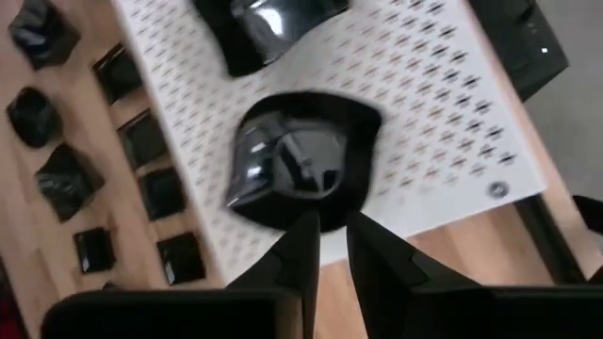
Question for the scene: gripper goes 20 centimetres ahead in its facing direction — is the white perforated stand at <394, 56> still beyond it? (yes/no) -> no
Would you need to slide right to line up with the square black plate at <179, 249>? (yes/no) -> no
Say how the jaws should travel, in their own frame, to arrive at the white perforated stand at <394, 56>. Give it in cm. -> Move 4.1 centimetres to the right, 5.6 centimetres up and 10.3 centimetres forward.
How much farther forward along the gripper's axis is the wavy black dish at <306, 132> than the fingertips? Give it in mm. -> Around 75 millimetres forward.
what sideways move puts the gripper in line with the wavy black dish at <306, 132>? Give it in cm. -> Probably 1.2 centimetres to the left.
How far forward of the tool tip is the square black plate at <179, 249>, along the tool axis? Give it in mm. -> 240 millimetres forward.
